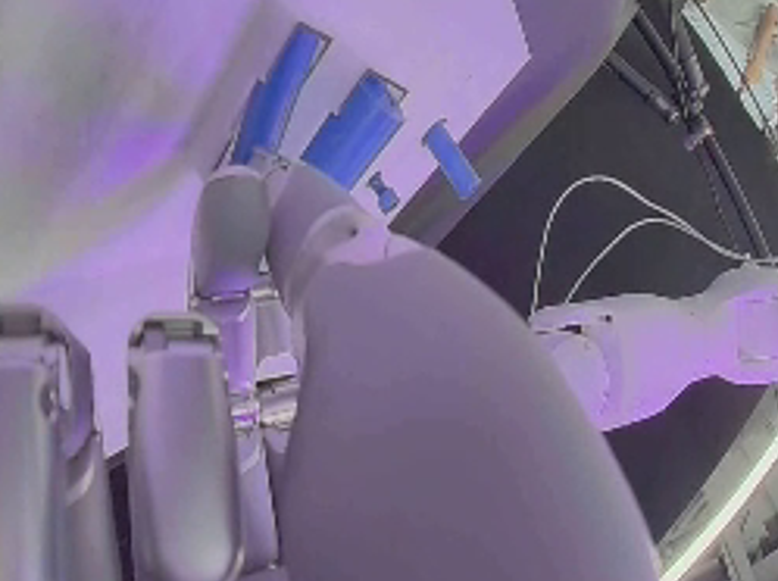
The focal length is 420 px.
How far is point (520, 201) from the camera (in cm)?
75.8
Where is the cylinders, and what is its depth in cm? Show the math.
Position in the image: (351, 126)
Opposite edges: (334, 112), (384, 151)
Size in the image = √((384 - 334)² + (151 - 112)²) = 63 px
Actual size ≈ 2.3 cm
Depth = focal length × actual size / size in the image = 420 × 2.3 / 63 = 15.3 cm
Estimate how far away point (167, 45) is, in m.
0.098
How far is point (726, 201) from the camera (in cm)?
56.7
